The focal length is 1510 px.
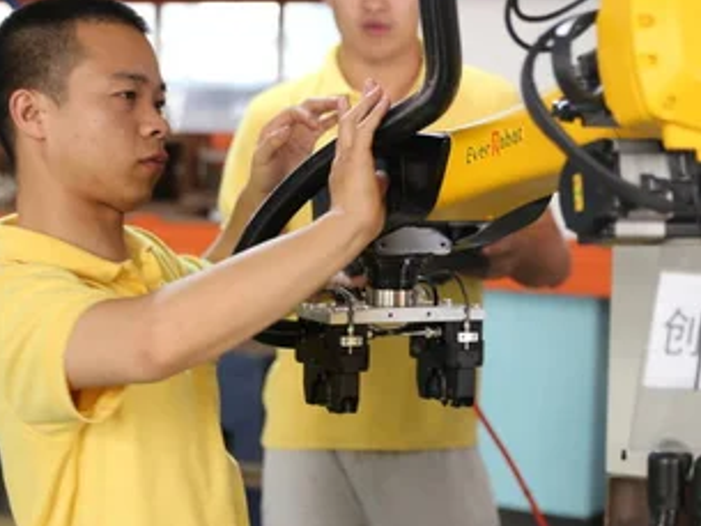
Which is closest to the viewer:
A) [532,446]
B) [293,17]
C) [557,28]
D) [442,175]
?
[557,28]

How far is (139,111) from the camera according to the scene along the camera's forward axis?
70.0 inches

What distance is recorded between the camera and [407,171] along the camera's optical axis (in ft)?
5.09

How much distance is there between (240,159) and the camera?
2716 millimetres

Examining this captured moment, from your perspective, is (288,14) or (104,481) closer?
(104,481)

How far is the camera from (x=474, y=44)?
4.61 meters

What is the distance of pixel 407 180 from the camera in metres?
1.55

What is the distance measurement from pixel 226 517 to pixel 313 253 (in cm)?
47

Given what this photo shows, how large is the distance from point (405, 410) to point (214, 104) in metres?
4.40

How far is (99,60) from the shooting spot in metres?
1.76

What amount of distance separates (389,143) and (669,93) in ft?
1.58

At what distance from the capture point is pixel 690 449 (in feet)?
7.52

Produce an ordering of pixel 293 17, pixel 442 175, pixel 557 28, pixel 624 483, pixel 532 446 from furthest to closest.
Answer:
pixel 293 17 > pixel 532 446 > pixel 624 483 > pixel 442 175 > pixel 557 28

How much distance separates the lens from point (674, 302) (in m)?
2.29

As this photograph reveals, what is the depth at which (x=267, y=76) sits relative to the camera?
7171 mm

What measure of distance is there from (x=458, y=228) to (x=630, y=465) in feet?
2.87

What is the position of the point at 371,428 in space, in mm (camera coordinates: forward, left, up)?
(2542, -35, -278)

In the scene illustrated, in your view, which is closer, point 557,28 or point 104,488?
point 557,28

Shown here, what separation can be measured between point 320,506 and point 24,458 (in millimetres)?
943

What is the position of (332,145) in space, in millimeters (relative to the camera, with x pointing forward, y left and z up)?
(1624, 20, 126)

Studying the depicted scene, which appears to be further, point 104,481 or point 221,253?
point 221,253

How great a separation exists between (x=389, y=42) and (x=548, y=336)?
2.14 meters

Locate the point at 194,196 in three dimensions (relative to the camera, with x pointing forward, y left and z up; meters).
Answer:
(5.14, 0.53, 0.23)
